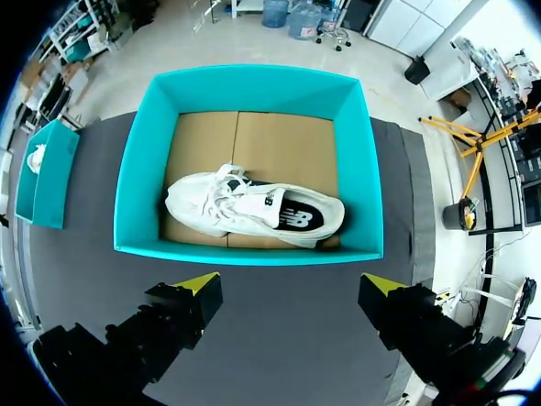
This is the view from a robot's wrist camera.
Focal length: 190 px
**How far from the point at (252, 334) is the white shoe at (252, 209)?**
26 centimetres.

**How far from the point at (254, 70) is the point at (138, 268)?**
44 centimetres.

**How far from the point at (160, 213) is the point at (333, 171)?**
36 centimetres.

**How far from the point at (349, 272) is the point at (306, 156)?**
25 centimetres.

